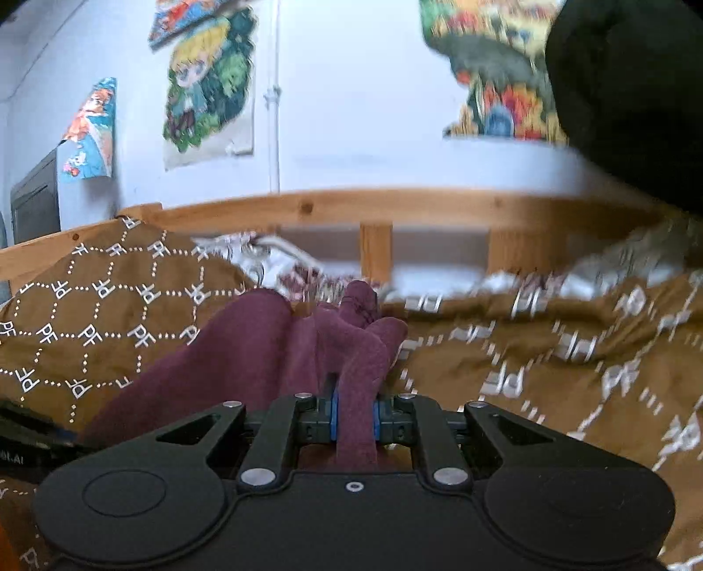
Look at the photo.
Please tell me the depth of the wooden bed rail seen at (395, 206) as seen from the camera. I need it in cm. Answer in a sentence. Not visible? Then just say absent.
=> That's 46.0 centimetres.
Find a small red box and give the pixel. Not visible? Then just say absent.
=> absent
Give a pixel on the pale wall, and its distance along the optical axis in cm. Not visible? Then just say absent.
=> (351, 131), 50.4 centimetres
